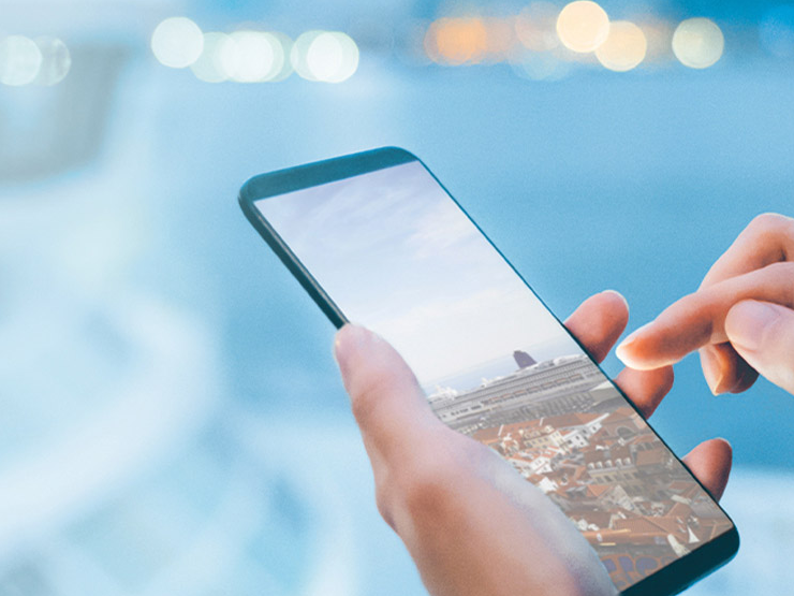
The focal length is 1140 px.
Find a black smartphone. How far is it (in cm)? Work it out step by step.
Position in the image: (490, 360)
Endpoints: (287, 170), (712, 569)
Size in pixels = √((712 - 287)² + (569 - 170)²) = 583 px
True size ≈ 14.5 cm
Depth = focal length × true size / size in pixels = 1140 × 14.5 / 583 = 28.4 cm
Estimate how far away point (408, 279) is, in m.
0.289
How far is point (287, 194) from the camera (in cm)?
28.6
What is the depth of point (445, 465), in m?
0.229
